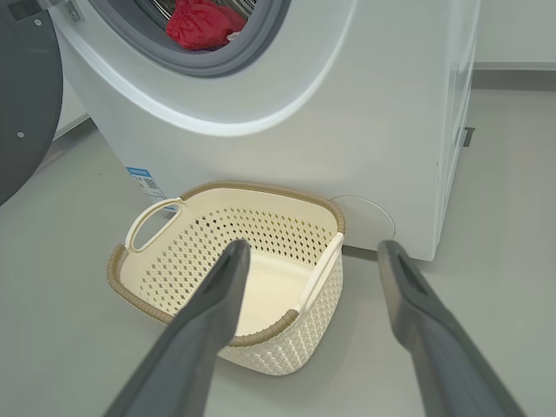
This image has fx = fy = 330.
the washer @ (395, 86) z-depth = 31.8 centimetres.
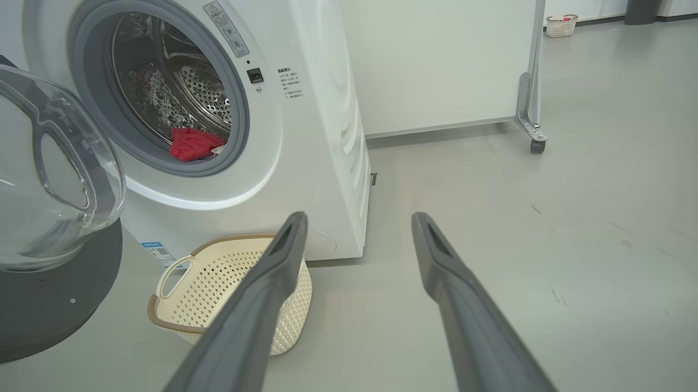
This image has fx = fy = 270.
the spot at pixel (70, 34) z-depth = 39.1 centimetres.
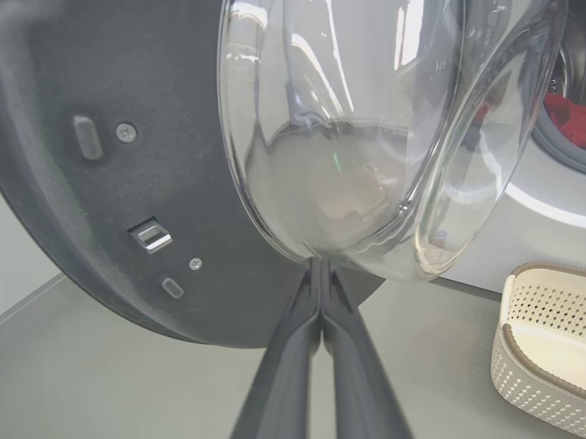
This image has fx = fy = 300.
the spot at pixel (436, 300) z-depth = 55.9 centimetres.
